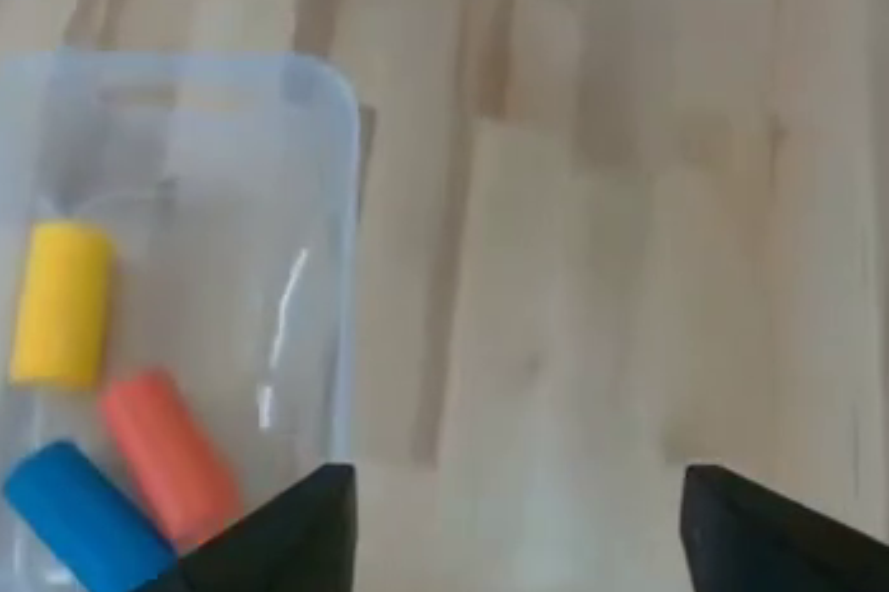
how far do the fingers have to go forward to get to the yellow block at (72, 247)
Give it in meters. 0.197m along the approach axis.
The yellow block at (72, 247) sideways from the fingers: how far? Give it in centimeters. Estimate: 14.8cm to the left.
